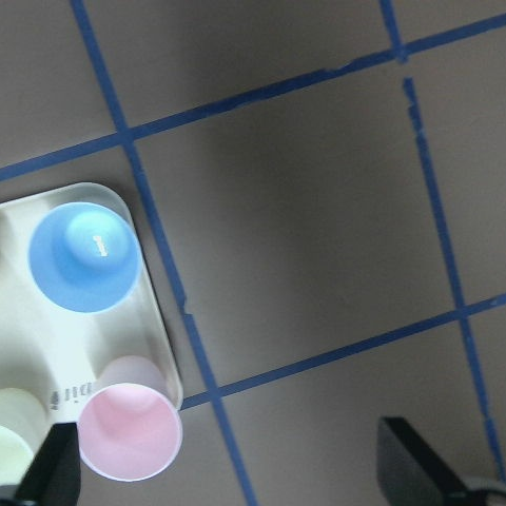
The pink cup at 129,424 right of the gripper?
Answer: No
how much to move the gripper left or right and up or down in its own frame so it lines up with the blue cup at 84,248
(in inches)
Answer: left 3.7, up 1.5
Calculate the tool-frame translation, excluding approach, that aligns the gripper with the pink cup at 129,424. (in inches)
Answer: left 2.4, down 4.0
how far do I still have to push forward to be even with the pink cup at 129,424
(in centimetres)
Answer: 21.6
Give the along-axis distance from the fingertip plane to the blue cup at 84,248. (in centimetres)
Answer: 22.9
